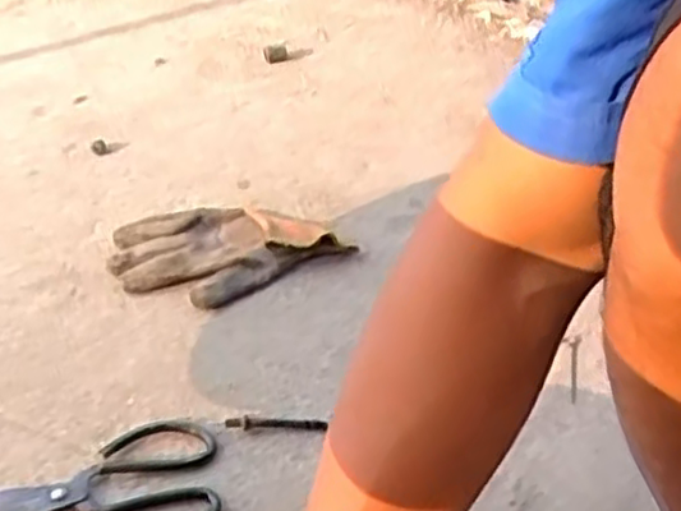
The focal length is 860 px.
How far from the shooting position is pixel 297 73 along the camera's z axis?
4.096 ft

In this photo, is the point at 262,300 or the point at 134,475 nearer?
the point at 134,475

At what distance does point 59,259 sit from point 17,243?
6.0cm

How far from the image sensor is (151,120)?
115.0 cm

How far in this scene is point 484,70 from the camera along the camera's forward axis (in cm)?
126.9

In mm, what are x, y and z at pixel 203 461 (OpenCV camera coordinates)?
(-112, 169, 712)

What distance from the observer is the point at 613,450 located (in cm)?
70.4

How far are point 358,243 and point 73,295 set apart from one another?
0.981ft

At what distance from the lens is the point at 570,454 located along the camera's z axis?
0.706 metres

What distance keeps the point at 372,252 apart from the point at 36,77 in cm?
59.3

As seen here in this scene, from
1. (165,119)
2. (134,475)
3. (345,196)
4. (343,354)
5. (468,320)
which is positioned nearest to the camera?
(468,320)

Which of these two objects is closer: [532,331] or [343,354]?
[532,331]

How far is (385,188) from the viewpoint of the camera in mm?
1032

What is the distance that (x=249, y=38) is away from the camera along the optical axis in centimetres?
132.1

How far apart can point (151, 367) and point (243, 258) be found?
160 mm

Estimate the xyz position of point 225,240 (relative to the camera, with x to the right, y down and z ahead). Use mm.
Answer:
(-124, -16, 933)

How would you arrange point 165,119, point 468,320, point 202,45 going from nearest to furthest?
point 468,320, point 165,119, point 202,45

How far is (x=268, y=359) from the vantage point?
0.808m

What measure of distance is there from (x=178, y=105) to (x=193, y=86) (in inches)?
2.38

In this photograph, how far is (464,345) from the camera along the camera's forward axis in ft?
1.291

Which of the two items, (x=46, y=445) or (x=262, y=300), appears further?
(x=262, y=300)

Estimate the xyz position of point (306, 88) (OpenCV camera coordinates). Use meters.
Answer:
(-0.048, -0.234, 1.212)

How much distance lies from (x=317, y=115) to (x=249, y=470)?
57.5cm
